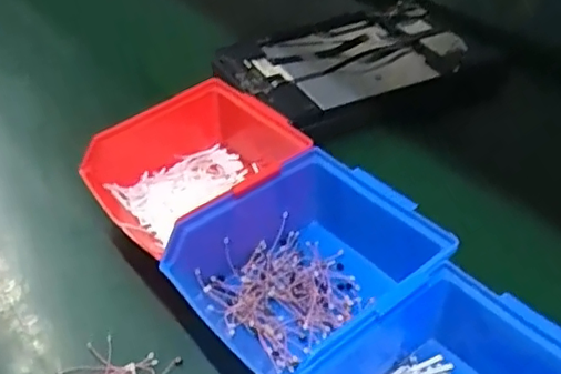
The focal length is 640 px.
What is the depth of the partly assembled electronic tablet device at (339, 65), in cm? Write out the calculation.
Edges: (237, 89), (453, 31)
Physical size ≈ 22.0 cm
Apparent size = √((453 - 237)² + (89 - 31)²) = 224 px
Distance = focal length · physical size / apparent size = 640 · 22.0 / 224 = 62.9 cm
